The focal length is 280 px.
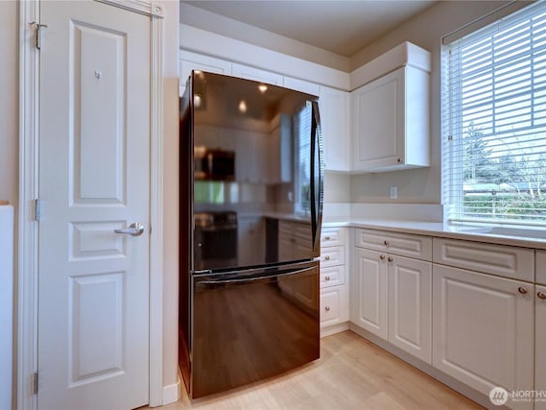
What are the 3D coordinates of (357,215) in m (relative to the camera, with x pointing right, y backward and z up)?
(0.86, -2.83, -0.11)

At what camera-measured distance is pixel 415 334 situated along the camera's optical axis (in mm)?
1739

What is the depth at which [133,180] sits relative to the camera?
140 cm

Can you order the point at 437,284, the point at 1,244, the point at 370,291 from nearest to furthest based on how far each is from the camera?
the point at 1,244, the point at 437,284, the point at 370,291

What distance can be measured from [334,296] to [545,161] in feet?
5.22

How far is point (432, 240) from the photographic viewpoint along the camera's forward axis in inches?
64.7

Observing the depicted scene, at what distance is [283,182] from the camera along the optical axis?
1.61 metres

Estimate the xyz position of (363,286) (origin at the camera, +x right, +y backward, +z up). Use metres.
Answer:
(0.69, -2.13, -0.63)

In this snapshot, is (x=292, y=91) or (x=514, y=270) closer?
(x=514, y=270)

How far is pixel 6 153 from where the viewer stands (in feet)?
3.85

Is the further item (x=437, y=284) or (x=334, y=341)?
(x=334, y=341)

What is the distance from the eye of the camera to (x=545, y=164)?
65.6 inches

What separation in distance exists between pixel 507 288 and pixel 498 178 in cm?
91

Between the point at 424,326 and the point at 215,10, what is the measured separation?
282 cm

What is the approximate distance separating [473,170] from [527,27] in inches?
36.2

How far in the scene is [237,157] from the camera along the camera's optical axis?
1487mm

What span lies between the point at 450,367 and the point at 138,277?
1.77m

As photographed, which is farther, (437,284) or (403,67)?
(403,67)

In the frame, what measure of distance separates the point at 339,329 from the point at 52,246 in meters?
2.05

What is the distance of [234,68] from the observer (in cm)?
211

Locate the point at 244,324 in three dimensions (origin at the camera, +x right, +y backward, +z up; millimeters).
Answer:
(-160, -1524, -657)

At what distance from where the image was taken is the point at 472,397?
59.0 inches

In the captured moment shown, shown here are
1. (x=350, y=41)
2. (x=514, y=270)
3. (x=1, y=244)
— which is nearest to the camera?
(x=1, y=244)
